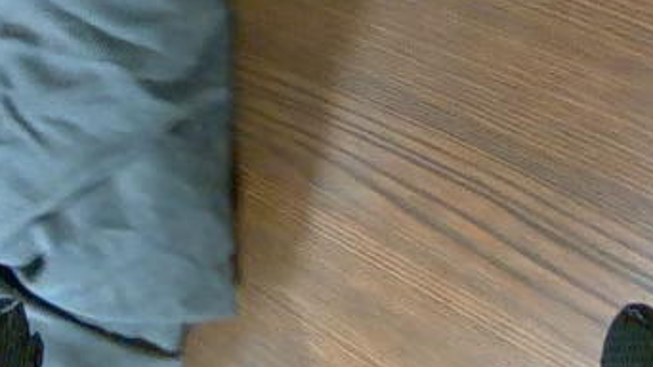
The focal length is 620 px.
vertical gripper jog to the grey-olive garment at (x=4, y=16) in wrist frame: 0.2 centimeters up
approach-axis distance from the gripper tips to the grey-olive garment: 16.6 centimeters
